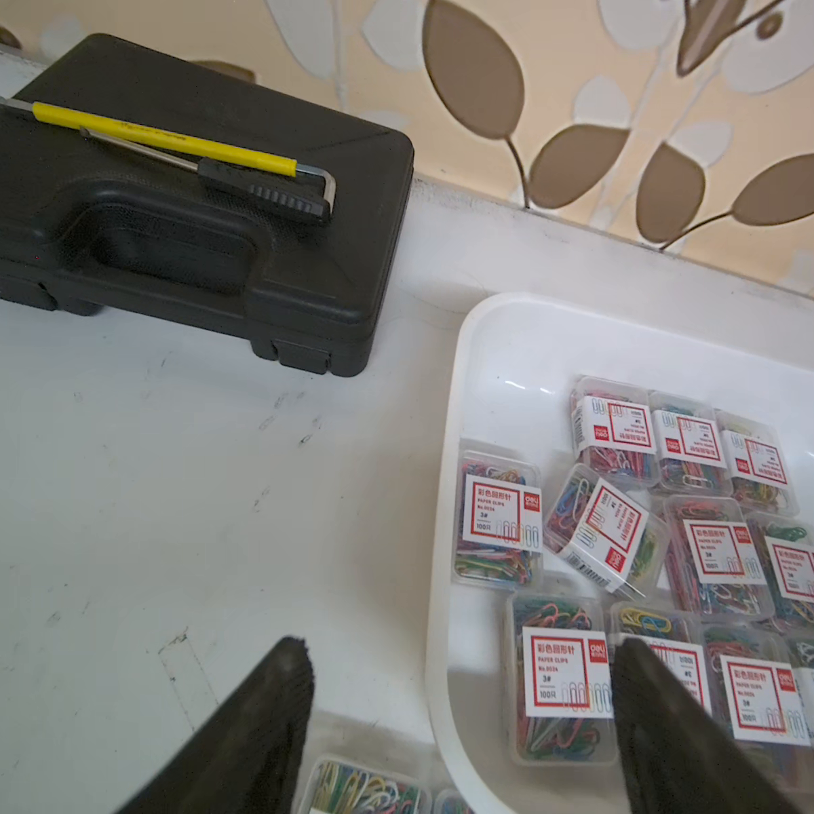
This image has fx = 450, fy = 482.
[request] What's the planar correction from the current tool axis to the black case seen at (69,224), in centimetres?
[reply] left: 20.7 centimetres / up: 6.0 centimetres
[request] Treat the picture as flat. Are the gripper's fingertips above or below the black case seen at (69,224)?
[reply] below
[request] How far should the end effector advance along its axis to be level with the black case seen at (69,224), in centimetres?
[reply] 19.0 centimetres
